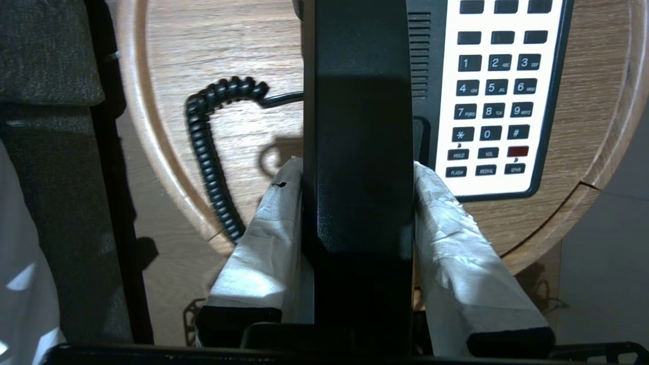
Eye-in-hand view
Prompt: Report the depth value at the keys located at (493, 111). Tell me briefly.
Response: The keys located at (493, 111) is at a depth of 21.2 cm.

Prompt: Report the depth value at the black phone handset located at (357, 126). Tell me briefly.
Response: The black phone handset located at (357, 126) is at a depth of 9.4 cm.

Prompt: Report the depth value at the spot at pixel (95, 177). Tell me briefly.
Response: The spot at pixel (95, 177) is at a depth of 64.4 cm.

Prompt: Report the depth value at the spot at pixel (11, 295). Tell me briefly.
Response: The spot at pixel (11, 295) is at a depth of 43.1 cm.

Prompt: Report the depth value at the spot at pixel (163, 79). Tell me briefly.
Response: The spot at pixel (163, 79) is at a depth of 24.1 cm.

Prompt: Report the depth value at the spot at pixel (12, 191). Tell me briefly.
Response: The spot at pixel (12, 191) is at a depth of 45.8 cm.

